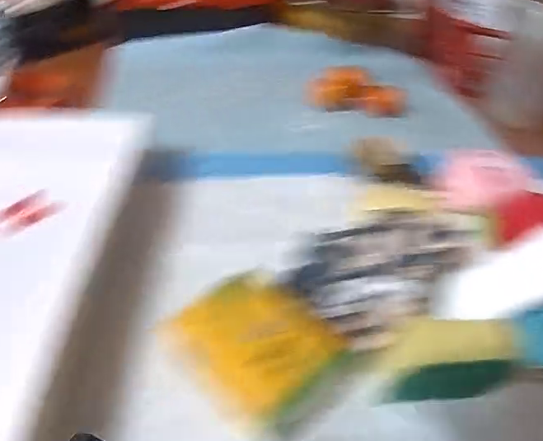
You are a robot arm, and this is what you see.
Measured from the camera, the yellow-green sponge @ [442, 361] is 20.7 cm away.
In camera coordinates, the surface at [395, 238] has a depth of 23.8 cm.
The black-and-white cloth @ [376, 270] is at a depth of 23.0 cm.
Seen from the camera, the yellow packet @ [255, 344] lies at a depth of 22.4 cm.
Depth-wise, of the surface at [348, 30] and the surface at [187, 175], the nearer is the surface at [187, 175].
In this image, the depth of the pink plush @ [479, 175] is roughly 35.6 cm.
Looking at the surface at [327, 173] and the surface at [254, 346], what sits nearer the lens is the surface at [254, 346].
